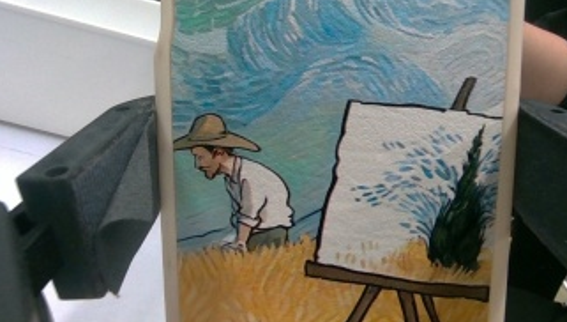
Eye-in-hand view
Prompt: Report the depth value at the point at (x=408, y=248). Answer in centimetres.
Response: 8.3 cm

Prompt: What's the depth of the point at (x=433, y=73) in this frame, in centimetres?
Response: 7.8 cm

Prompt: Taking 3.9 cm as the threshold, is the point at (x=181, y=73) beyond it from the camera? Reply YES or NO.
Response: YES

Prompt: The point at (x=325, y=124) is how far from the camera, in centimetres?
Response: 8.1 cm

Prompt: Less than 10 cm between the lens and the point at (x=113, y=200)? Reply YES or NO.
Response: YES

